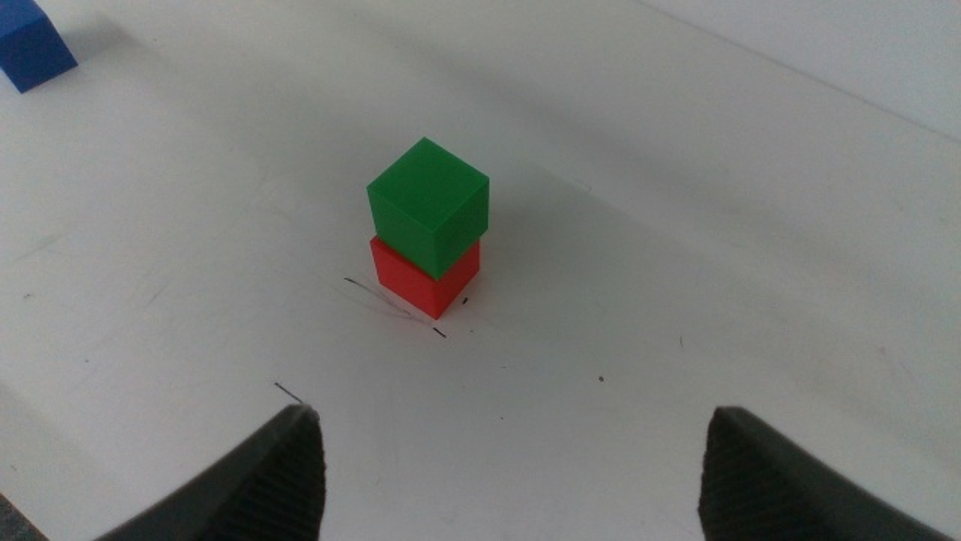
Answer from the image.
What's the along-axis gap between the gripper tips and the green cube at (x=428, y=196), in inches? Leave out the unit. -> 10.3
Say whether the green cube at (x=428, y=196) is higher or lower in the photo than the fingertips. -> Higher
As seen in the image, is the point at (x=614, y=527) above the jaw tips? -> No
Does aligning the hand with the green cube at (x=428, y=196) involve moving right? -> No
